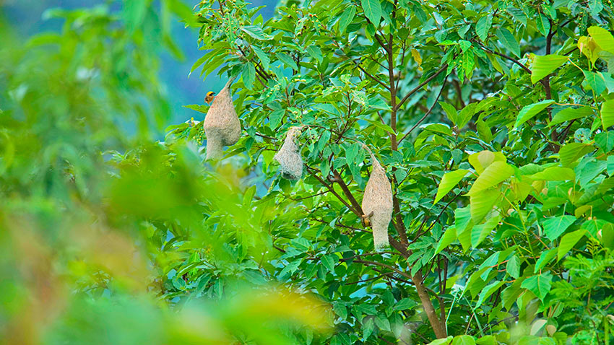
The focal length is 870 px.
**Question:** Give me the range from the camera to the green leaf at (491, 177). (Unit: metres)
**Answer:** 2.50 m.

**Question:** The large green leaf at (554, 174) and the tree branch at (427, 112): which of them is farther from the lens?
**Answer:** The tree branch.

